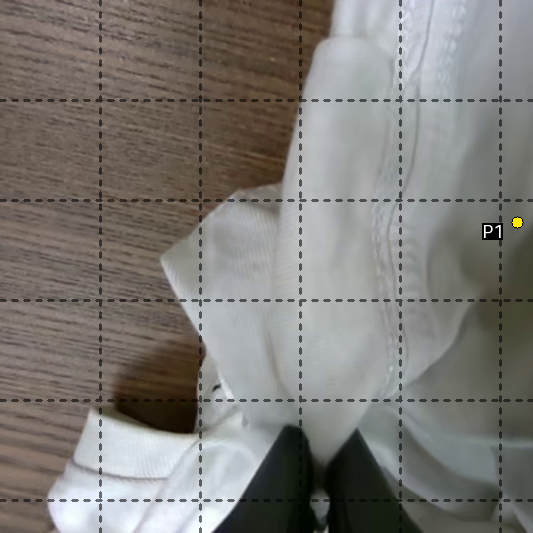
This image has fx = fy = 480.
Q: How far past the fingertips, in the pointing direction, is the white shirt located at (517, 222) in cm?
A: 2.9 cm more.
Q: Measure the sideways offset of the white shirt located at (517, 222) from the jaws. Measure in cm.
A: That's 4.3 cm right.
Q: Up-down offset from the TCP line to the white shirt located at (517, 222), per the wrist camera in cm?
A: Just 3.5 cm up.
